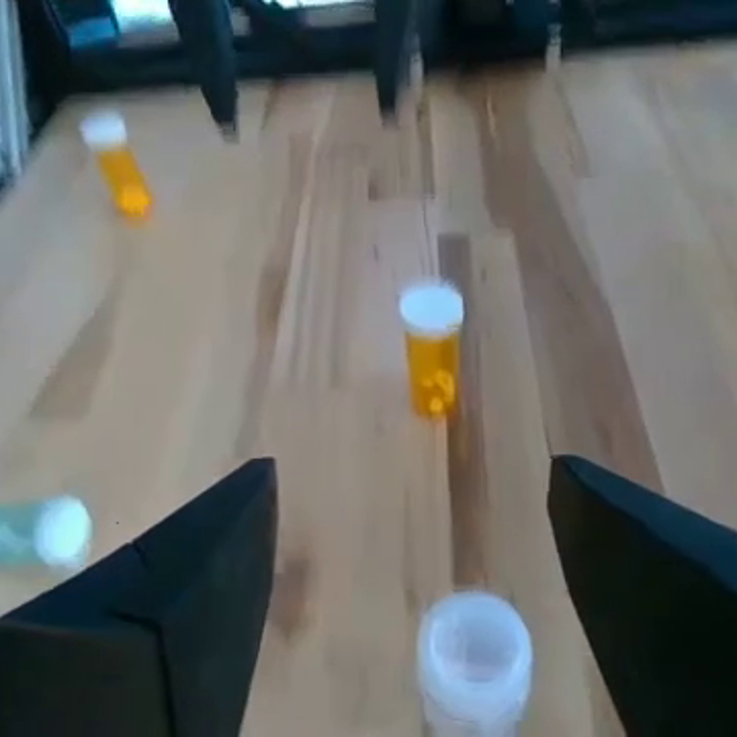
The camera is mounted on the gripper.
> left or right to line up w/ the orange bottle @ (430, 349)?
right
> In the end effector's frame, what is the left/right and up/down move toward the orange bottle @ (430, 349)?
1.7 centimetres right / 3.1 centimetres down
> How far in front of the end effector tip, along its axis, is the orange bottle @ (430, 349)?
16.2 centimetres
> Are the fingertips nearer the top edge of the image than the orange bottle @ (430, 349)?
no
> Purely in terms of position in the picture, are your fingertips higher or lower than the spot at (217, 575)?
higher
